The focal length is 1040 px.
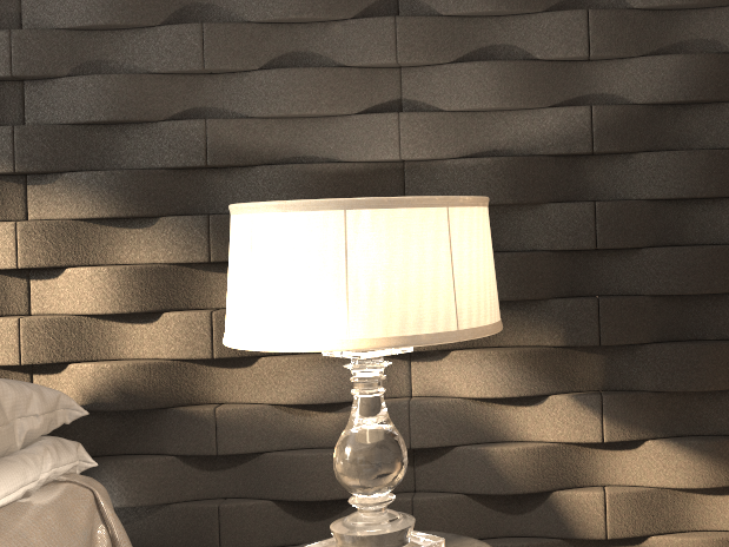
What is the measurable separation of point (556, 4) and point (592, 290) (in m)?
0.61

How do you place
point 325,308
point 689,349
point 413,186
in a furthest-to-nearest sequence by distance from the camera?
1. point 413,186
2. point 689,349
3. point 325,308

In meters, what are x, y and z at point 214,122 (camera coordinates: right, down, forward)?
(-0.30, -0.31, 2.22)

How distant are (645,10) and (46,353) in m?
1.44

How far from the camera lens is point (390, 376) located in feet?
7.28

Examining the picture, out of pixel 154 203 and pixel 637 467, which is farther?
pixel 154 203

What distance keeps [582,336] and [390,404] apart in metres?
0.42

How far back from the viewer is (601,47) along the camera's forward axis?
81.4 inches

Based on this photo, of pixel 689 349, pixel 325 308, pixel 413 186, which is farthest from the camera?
pixel 413 186

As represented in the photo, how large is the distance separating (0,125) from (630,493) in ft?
5.01

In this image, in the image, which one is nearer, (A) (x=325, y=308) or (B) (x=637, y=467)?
(A) (x=325, y=308)

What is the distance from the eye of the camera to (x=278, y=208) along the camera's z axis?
162cm

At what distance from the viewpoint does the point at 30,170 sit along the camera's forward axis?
2.30 m

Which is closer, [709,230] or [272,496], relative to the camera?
[709,230]

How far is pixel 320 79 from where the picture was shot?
218cm

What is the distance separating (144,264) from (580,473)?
1015 mm

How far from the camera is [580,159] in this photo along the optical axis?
212 centimetres

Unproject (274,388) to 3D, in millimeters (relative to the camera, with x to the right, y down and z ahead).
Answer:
(-180, 236, 2236)

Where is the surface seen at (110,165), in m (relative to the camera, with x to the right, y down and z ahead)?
(-0.53, -0.23, 2.30)

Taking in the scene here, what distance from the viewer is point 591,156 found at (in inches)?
83.6

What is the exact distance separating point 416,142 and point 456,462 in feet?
2.20

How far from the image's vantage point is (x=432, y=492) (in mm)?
2218

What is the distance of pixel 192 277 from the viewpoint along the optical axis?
2.28m
